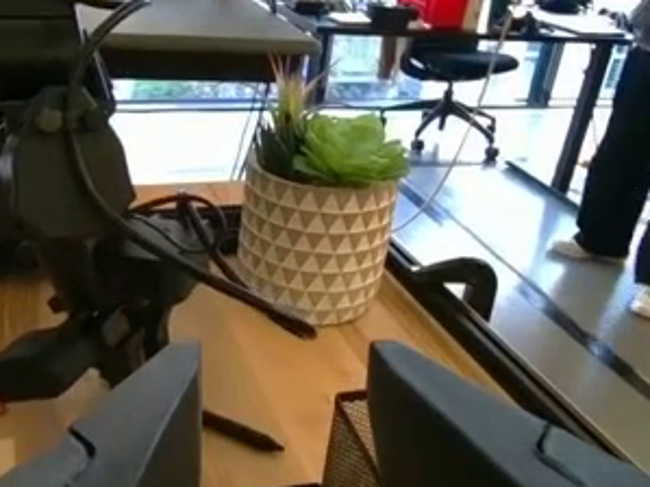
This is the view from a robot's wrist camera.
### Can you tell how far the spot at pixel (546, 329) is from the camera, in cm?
233.9

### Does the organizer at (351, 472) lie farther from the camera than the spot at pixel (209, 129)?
no

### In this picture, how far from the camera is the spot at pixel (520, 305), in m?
2.462

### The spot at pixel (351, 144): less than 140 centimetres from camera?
yes

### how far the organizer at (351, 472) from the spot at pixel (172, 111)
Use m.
3.267

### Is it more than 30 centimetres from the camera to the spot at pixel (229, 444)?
yes

